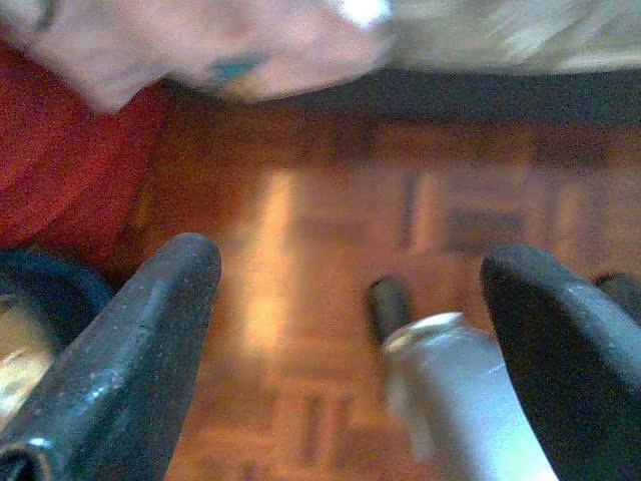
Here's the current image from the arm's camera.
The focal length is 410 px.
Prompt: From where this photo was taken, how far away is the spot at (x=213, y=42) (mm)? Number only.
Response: 351

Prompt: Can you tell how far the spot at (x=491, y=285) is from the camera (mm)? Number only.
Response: 96

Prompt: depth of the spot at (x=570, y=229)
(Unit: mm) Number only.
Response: 643

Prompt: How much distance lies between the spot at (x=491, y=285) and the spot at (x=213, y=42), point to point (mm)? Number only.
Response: 342

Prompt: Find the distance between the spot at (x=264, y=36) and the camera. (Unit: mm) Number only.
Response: 327

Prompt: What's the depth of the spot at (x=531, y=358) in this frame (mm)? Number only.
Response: 79

